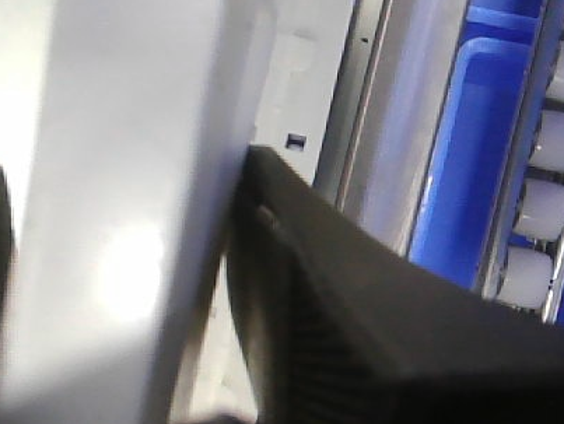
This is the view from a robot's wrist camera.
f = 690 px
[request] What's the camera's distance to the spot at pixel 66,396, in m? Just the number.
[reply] 0.083
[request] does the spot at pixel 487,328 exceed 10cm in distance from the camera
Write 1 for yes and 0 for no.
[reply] 0
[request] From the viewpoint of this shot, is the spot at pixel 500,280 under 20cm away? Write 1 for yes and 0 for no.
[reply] 0
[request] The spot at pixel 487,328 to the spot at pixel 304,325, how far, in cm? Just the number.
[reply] 2.2
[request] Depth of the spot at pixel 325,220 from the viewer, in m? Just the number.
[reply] 0.096
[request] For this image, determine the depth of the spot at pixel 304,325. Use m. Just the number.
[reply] 0.081
